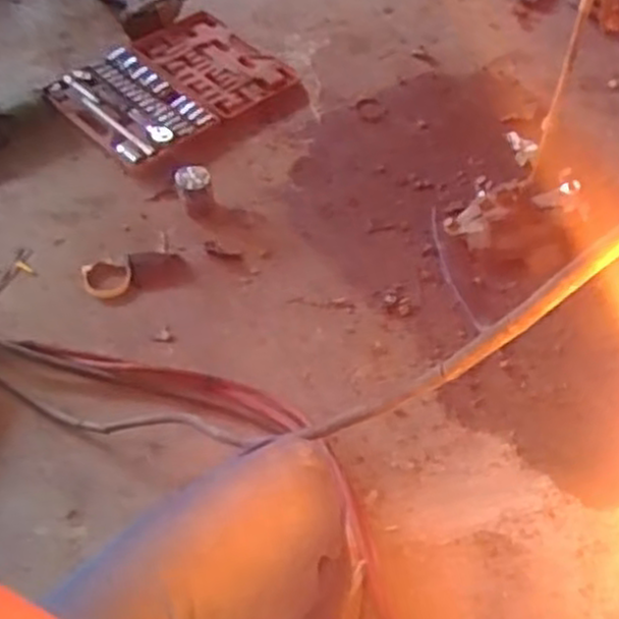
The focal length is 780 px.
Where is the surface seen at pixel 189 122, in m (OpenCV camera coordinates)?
(-0.247, -0.391, 1.684)

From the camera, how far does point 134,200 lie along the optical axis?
1.60m

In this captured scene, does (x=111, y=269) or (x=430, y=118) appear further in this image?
(x=430, y=118)

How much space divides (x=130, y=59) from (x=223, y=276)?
2.033 feet

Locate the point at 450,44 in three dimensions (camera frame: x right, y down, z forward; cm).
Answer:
(34.5, -64.4, 189.2)

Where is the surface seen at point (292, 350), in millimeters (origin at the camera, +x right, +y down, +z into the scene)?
(-28, 74, 1391)

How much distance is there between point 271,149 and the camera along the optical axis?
1.71 metres

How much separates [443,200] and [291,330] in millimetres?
441

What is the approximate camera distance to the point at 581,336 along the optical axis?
1.33 metres

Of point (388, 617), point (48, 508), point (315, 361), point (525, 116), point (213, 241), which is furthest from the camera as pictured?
point (525, 116)

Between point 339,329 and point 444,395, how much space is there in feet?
0.74

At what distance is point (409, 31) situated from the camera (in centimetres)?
189.9

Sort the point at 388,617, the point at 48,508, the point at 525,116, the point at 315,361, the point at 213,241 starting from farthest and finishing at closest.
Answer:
the point at 525,116, the point at 213,241, the point at 315,361, the point at 48,508, the point at 388,617

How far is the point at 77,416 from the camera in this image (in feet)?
4.26

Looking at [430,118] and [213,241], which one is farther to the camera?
[430,118]

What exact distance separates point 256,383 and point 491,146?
0.72m

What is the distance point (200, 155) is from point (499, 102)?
0.66m

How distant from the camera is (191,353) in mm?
1398

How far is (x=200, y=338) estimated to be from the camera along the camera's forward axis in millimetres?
1415

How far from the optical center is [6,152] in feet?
5.44

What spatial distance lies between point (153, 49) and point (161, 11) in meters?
0.09

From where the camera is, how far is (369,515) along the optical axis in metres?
1.21

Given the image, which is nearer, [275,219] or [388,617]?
[388,617]
